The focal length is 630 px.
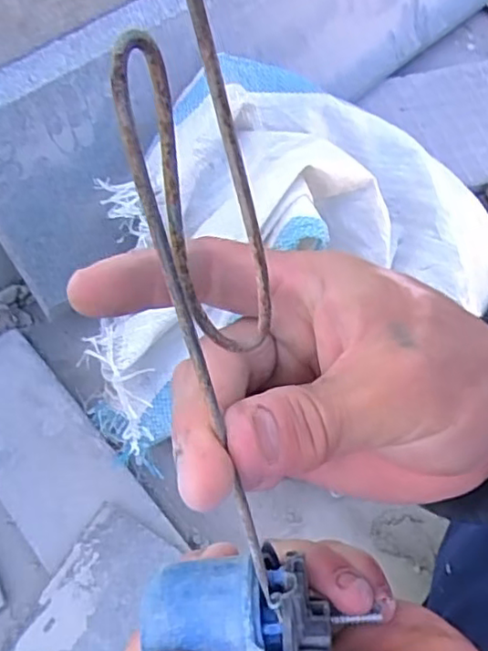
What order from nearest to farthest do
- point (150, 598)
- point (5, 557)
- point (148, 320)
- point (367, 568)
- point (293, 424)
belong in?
point (293, 424) → point (150, 598) → point (367, 568) → point (148, 320) → point (5, 557)

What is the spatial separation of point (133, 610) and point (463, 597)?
9.66 inches

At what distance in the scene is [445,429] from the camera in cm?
17.3

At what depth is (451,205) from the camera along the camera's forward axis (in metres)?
0.556

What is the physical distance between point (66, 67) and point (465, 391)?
407 millimetres

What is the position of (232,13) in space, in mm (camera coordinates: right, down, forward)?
(-10, -274, 550)

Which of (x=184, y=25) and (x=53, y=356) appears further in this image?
(x=53, y=356)

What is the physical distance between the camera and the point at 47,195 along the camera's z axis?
0.492 meters

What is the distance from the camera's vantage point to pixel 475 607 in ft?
1.021

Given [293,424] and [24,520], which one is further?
[24,520]

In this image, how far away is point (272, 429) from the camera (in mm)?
170

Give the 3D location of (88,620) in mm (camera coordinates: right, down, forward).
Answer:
(-112, 212, 456)

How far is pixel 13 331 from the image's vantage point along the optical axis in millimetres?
586

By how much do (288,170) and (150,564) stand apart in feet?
1.052

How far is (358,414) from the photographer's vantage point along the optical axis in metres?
0.173

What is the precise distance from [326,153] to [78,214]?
0.208 m

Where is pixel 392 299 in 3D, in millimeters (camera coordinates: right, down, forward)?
(44, -8, 188)

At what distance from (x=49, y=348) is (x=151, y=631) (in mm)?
431

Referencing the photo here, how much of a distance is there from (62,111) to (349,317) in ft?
1.199

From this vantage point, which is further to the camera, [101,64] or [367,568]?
[101,64]

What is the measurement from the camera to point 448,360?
0.178 meters

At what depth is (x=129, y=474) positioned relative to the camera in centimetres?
52.3

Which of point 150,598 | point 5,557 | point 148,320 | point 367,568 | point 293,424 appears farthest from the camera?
point 5,557
